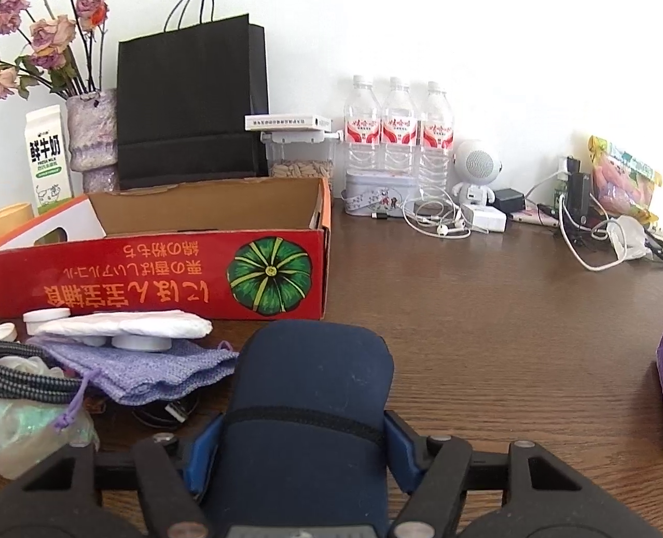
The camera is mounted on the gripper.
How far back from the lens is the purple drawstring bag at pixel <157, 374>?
163 millimetres.
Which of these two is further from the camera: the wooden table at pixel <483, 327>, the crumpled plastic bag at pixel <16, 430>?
The wooden table.
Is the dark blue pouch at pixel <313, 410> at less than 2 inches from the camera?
No.
